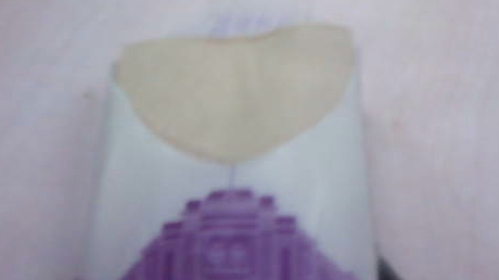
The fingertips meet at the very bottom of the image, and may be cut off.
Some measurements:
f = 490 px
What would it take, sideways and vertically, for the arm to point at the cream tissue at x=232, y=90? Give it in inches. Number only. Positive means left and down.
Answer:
(0.1, -1.2)
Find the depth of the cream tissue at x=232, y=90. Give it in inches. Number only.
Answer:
3.7
